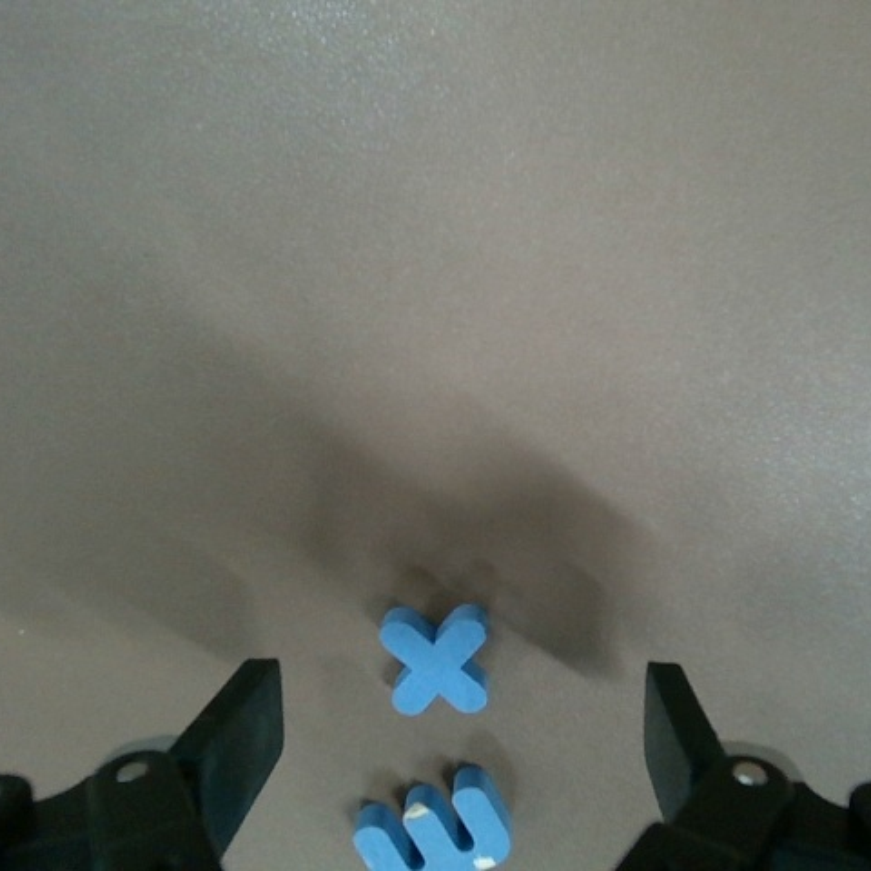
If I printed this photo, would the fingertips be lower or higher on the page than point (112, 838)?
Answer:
higher
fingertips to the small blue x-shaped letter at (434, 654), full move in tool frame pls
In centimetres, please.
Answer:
left 0.6 / up 1.5 / back 0.3
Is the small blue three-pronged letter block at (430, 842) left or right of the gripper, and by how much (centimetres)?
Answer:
left 0.8
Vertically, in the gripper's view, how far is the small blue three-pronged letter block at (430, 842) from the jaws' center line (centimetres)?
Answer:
down 3.6
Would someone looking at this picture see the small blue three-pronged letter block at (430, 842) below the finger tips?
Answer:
yes
